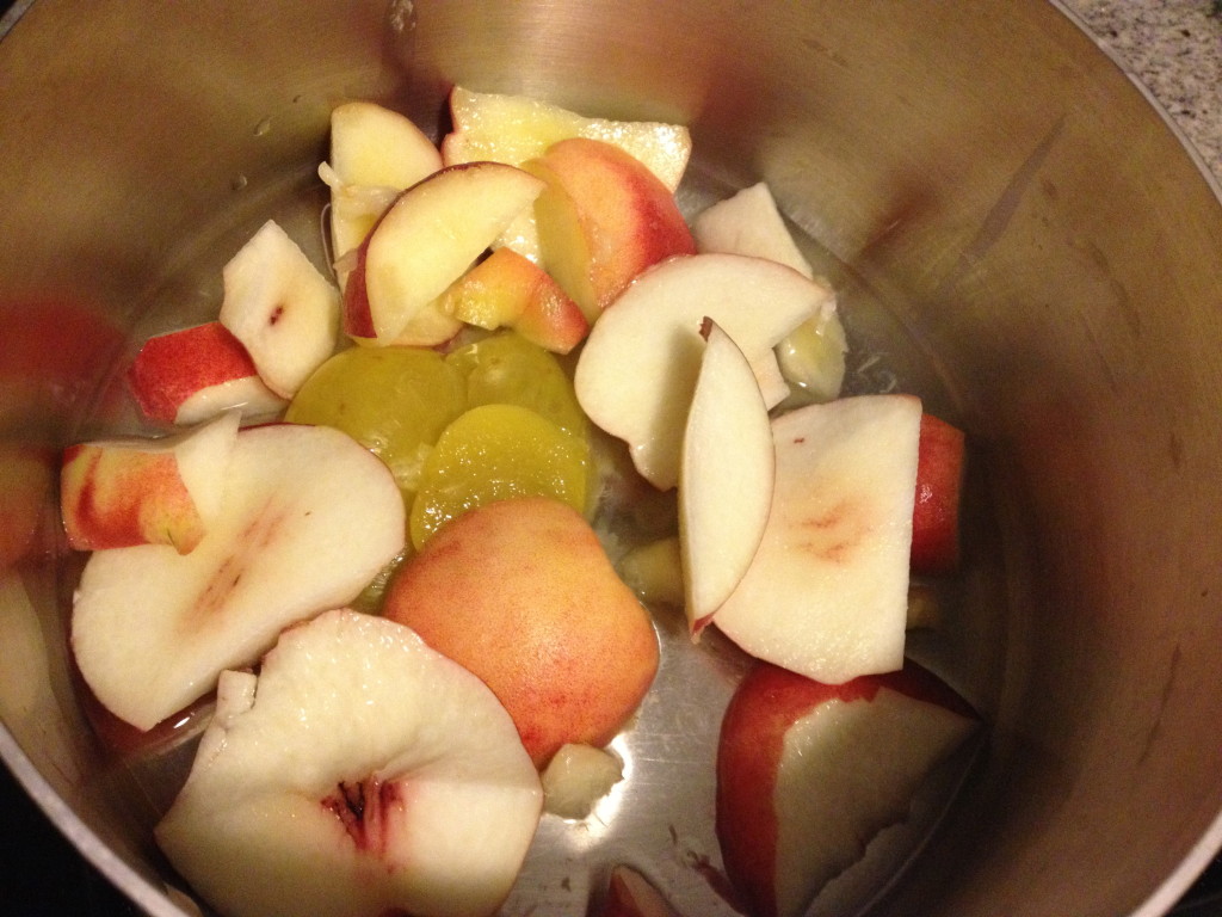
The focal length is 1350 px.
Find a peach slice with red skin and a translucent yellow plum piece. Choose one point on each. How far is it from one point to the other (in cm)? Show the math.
Peach slice with red skin: pixel (238, 570), depth ≈ 22.2 cm
Translucent yellow plum piece: pixel (386, 404), depth ≈ 23.8 cm
Difference in the image plane ≈ 3.6 cm
Depth difference = 23.8 - 22.2 = 1.6 cm
Total distance = √(difference in the image plane² + depth difference²) = √(3.6² + 1.6²) = 3.9 cm
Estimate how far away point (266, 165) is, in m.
0.27
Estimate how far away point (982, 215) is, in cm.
26.3
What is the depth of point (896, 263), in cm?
28.5
